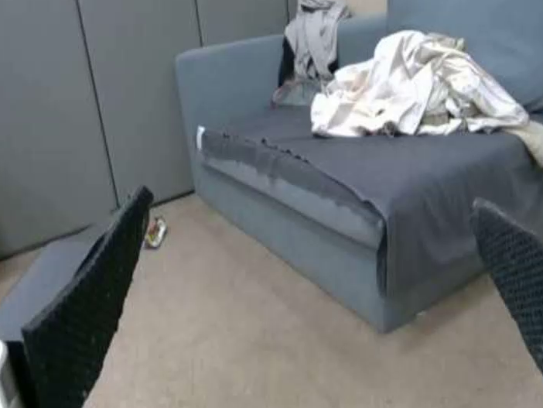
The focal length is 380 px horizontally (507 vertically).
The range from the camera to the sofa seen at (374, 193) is 30 in.
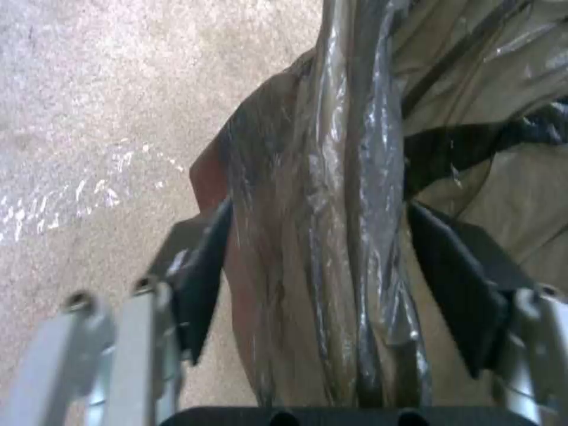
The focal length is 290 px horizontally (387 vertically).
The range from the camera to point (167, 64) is 12 in.
